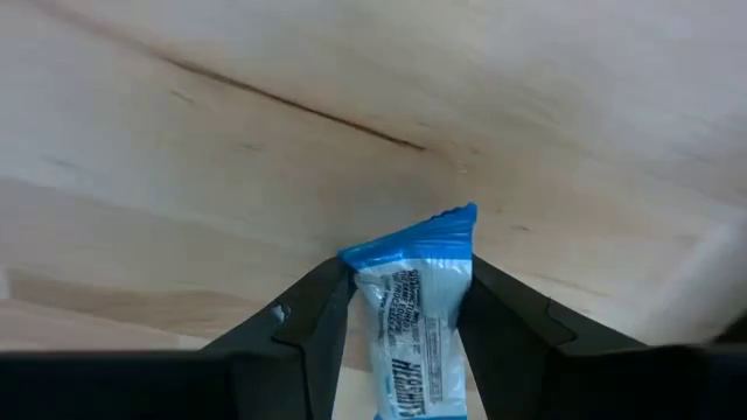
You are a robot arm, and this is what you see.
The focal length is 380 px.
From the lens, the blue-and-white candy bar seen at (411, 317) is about 4 in away.
